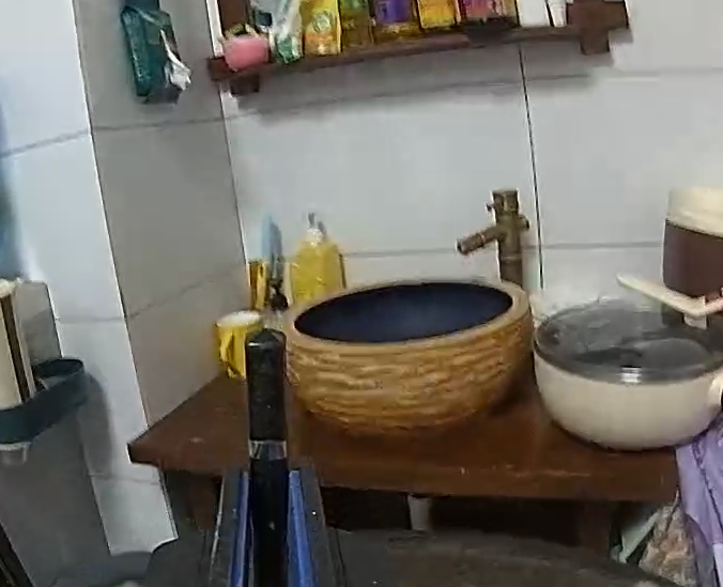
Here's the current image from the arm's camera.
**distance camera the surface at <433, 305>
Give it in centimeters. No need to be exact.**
Approximately 112 cm.

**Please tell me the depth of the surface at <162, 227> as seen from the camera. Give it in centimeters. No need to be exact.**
It's roughly 109 cm from the lens.

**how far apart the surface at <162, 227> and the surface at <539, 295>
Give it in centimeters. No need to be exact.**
About 69 cm.

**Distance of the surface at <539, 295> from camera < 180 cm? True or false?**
true

